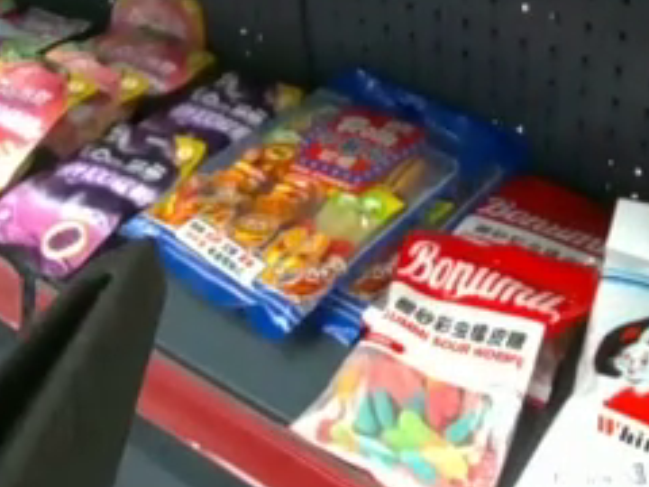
the spot at <571, 288> depth from viewpoint (millimetres): 513
the spot at <228, 312> depth from viewpoint (millimetres): 585
the spot at <282, 434> depth from viewpoint (millimetres): 516
